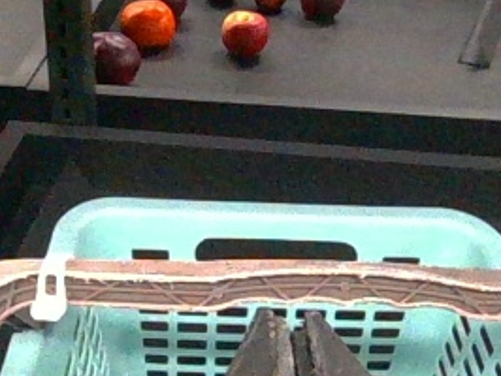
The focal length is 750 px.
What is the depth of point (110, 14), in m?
1.238
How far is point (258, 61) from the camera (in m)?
1.207
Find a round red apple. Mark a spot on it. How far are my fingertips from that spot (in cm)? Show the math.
Where the fingertips would meet: at (293, 307), depth ≈ 10.2 cm
Round red apple: at (245, 31), depth ≈ 119.4 cm
Ahead = object depth - fingertip depth = 119.4 - 10.2 = 109.2 cm
Right of the fingertips ≈ 3.4 cm
Down from the fingertips ≈ -24.2 cm
Distance = √(ahead² + right² + down²) = √(109.2² + 3.4² + (-24.2)²) = 111.9 cm
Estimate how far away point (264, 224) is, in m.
0.488
